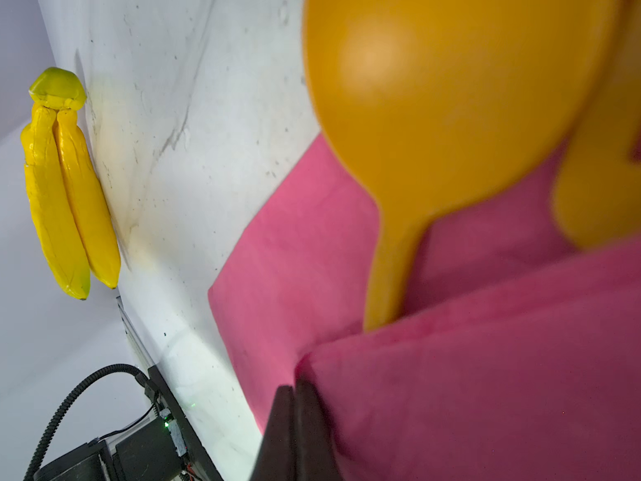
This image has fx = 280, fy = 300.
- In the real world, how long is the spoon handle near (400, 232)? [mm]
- approx. 24 millimetres
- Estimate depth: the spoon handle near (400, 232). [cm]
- approx. 5.5 centimetres
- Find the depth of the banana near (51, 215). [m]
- approx. 0.307 metres
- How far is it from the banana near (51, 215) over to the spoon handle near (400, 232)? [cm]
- approx. 38.3 centimetres
